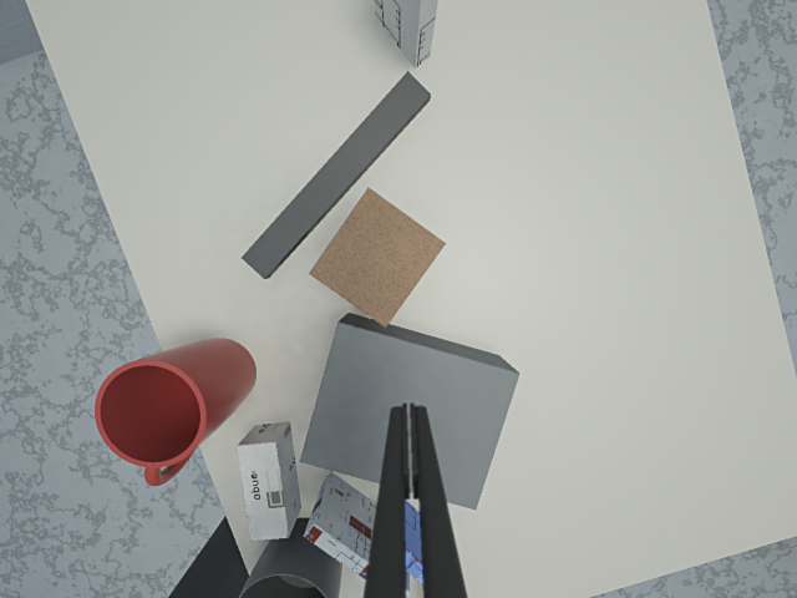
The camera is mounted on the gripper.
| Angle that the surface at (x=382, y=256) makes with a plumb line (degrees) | 90 |
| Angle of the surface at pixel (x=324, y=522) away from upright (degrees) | 1 |
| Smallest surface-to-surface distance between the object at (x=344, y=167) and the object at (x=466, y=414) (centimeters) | 7.5 |
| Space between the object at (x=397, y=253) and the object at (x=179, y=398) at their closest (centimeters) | 10.6 |
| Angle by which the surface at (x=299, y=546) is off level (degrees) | 87 |
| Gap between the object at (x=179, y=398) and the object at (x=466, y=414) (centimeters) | 6.3 |
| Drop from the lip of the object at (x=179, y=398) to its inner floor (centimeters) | 9.5 |
